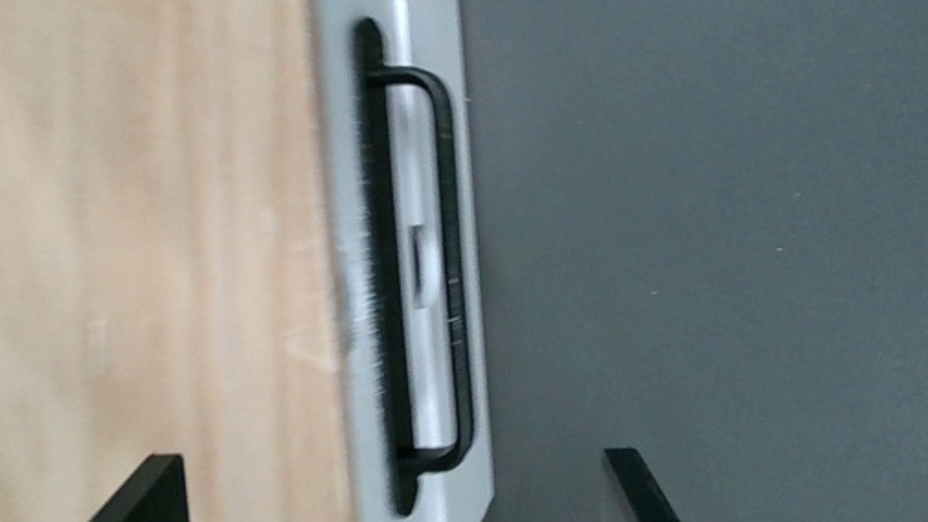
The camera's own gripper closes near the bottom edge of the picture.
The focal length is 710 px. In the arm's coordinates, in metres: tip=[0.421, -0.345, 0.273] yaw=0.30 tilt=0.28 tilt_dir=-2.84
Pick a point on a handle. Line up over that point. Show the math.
Handle: pixel (412, 460)
Where the gripper would land: (552, 288)
Gap right in the picture ≈ -0.040 m
Gap up in the picture ≈ -0.049 m
Picture right, in the arm's axes = (cos(yaw), sin(yaw)) = (cos(0.30), sin(0.30)) = (0.955, 0.296)
Picture up, in the arm's axes = (-sin(yaw), cos(yaw)) = (-0.296, 0.955)
Move = gap right × picture right + gap up × picture up = -0.040 × (0.955, 0.296) + (-0.049) × (-0.296, 0.955) = (-0.024, -0.059) m
New position = tip + move = (0.421, -0.345) + (-0.024, -0.059) = (0.397, -0.404) m
Length of the move = √((-0.024)² + (-0.059)²) = 0.064 m
Lined up to begin with (within 0.02 m)? 0.064 ≥ 0.02, so no
